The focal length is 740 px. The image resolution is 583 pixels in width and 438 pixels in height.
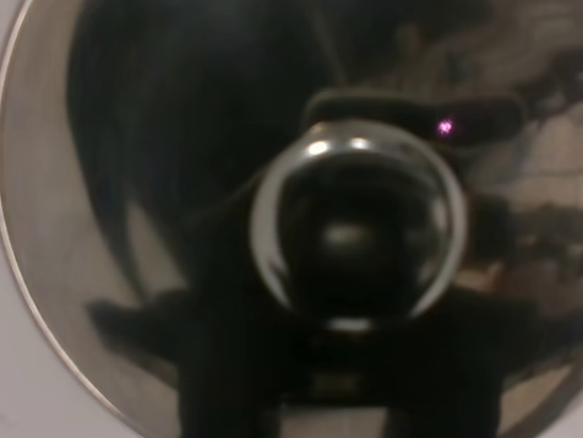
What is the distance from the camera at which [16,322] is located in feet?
1.179

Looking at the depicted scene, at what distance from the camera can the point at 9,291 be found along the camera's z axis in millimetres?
359

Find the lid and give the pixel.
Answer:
(154, 180)

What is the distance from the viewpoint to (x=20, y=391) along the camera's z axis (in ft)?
1.189

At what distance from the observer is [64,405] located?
1.190ft
